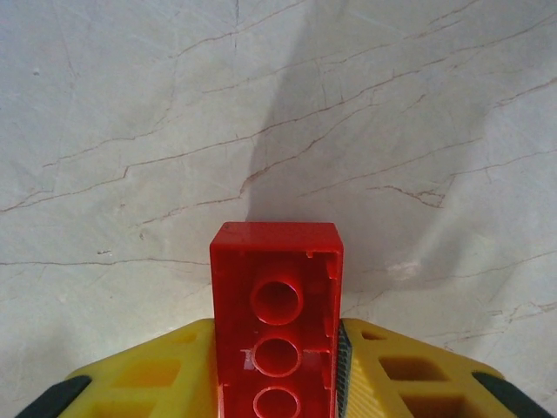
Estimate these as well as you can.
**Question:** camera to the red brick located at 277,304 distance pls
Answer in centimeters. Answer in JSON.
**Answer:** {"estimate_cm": 8.6}

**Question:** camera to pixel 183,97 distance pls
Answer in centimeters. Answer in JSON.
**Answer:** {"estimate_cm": 9.5}

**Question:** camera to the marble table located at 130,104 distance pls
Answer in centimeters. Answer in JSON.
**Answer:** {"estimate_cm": 9.6}

